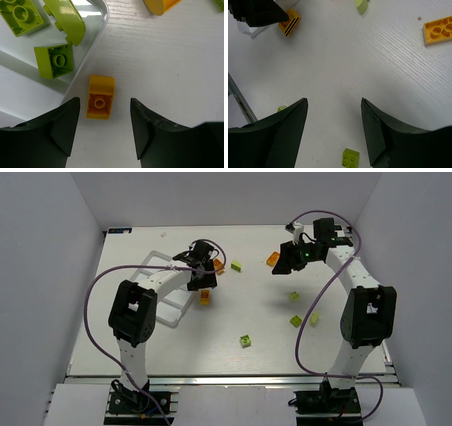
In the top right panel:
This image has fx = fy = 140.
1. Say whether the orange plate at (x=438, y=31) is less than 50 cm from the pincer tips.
yes
